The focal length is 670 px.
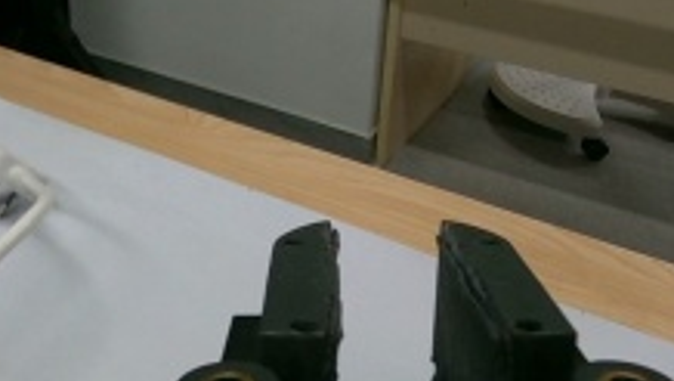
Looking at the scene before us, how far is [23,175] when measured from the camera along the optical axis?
355mm

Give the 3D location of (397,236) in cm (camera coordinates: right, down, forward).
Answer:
(3.7, 2.9, 40.9)

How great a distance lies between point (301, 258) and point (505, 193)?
156.0 centimetres

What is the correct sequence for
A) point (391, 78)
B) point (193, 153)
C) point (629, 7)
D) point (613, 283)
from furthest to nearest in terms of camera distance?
point (391, 78) → point (629, 7) → point (193, 153) → point (613, 283)

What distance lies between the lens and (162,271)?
1.114ft

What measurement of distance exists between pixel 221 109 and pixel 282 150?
4.083 ft

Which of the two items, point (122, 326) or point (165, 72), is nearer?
point (122, 326)

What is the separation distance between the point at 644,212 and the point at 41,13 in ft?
4.616

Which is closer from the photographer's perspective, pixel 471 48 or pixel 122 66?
pixel 471 48

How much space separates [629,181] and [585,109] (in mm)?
219

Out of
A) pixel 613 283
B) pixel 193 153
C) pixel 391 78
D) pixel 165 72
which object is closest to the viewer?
pixel 613 283

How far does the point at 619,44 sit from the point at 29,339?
1.237 meters

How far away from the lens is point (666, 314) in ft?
1.194

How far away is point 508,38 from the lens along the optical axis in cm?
137.6

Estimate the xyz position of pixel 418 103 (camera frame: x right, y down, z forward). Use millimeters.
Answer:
(209, -219, 1747)

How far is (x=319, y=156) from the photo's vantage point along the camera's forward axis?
1.595ft

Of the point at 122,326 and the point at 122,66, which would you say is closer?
the point at 122,326

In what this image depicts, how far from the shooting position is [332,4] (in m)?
1.489

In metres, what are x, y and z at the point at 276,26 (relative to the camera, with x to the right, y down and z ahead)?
(-0.140, -0.376, 1.577)

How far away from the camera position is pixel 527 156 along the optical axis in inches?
69.30

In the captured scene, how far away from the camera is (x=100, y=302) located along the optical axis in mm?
318

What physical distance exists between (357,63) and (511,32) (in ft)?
1.127

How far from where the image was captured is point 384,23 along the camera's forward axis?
1.459 m
